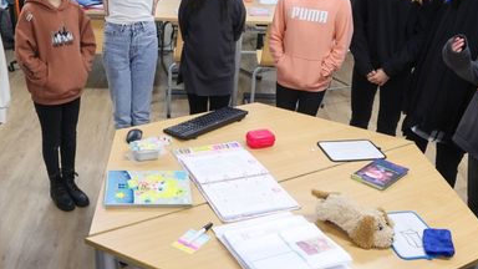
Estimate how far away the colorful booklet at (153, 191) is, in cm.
195.6
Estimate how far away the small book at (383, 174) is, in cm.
208.3
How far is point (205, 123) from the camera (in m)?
2.436
